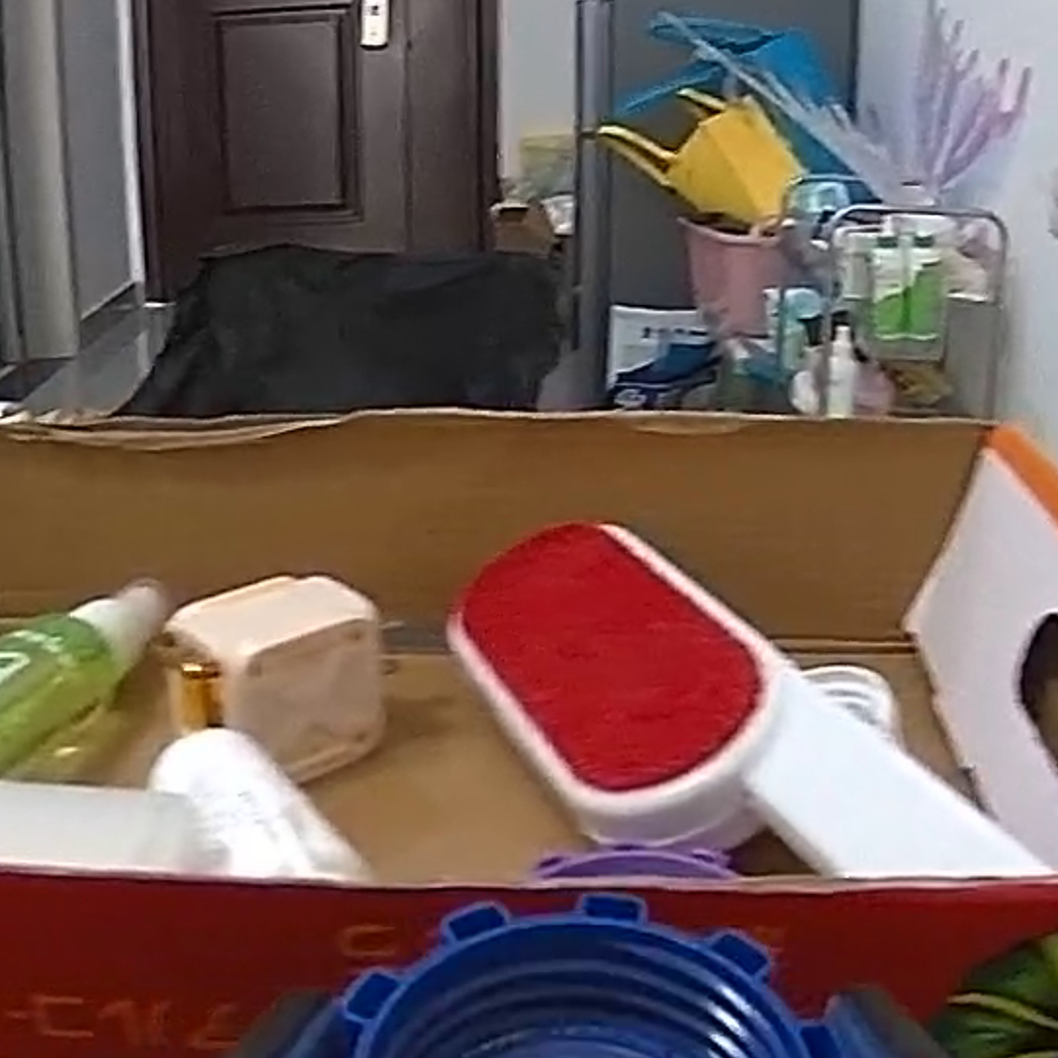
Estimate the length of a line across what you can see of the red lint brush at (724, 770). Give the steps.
Physical size ≈ 4.5 cm
Edges: (664, 846), (801, 675)
Size in pixels = √((801 − 664)² + (846 − 675)²) = 219 px
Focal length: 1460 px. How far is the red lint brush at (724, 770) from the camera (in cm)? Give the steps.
Depth = focal length × physical size ÷ size in pixels = 1460 × 4.5 ÷ 219 = 30.0 cm
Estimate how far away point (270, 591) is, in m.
0.346
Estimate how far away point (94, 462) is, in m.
0.392
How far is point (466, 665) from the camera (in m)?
0.364
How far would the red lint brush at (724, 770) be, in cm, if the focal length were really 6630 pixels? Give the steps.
Depth = focal length × physical size ÷ size in pixels = 6630 × 4.5 ÷ 219 = 136.2 cm
